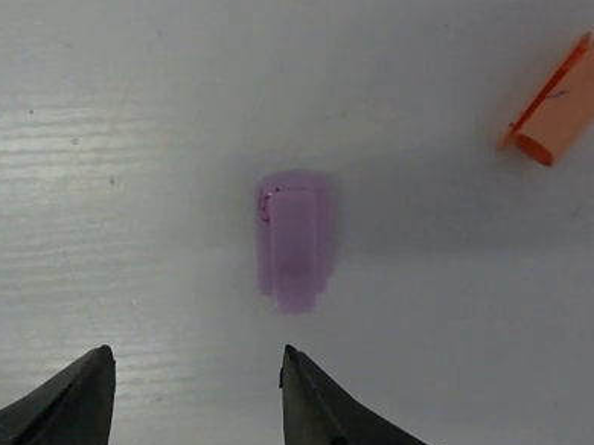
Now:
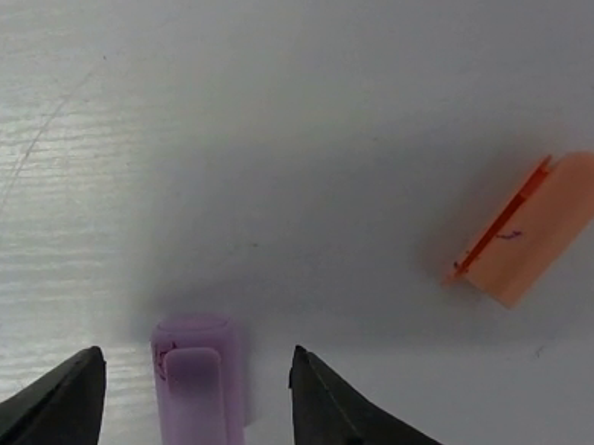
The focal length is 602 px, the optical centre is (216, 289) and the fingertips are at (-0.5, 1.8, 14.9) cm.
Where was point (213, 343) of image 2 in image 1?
[310, 189]
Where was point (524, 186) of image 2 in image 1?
[567, 60]
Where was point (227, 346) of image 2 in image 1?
[321, 191]
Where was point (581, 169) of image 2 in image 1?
out of view
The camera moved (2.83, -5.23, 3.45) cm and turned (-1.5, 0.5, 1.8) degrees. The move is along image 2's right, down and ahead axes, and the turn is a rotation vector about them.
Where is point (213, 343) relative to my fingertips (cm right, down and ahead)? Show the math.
Match in image 1: (310, 189)
Lens distortion: small
With the camera's turn undone = (310, 189) rotated by (1.5, -0.5, -1.8) degrees = (302, 170)
Parallax in y = 170 - 343 = -173 px
Pixels from centre = 170 - 289 = -119 px
Depth = (focal length · move down - pixels from centre · move ahead) / parallax = (602 · (-5.23) - (-119) · 3.45) / (-173) = (-3148.46 - (-410.55)) / (-173) = -2737.91 / (-173) = 15.8 cm
Right of the camera = (x - centre x) · depth / focal length = (213 - 216) · 15.8 / 602 = -0.1 cm
Down from the camera = (y - centre y) · depth / focal length = (343 - 289) · 15.8 / 602 = 1.4 cm
Offset = (right, down, depth) - fingertips = (-0.1, 1.4, 15.8) - (-0.5, 1.8, 14.9) = (0.4, -0.4, 0.9) cm
Between the fingers? maybe
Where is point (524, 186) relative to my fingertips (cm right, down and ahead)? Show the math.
Match in image 1: (567, 60)
Lens distortion: small
With the camera's turn undone = (567, 60) rotated by (1.5, -0.5, -1.8) degrees = (556, 32)
Parallax in y = 32 - 186 = -154 px
Pixels from centre = 32 - 289 = -257 px
Depth = (focal length · move down - pixels from centre · move ahead) / parallax = (602 · (-5.23) - (-257) · 3.45) / (-154) = (-3148.46 - (-886.65)) / (-154) = -2261.81 / (-154) = 14.7 cm
Right of the camera = (x - centre x) · depth / focal length = (524 - 216) · 14.7 / 602 = 7.5 cm
Down from the camera = (y - centre y) · depth / focal length = (186 - 289) · 14.7 / 602 = -2.5 cm
Offset = (right, down, depth) - fingertips = (7.5, -2.5, 14.7) - (-0.5, 1.8, 14.9) = (8.0, -4.3, -0.2) cm
Between the fingers? no
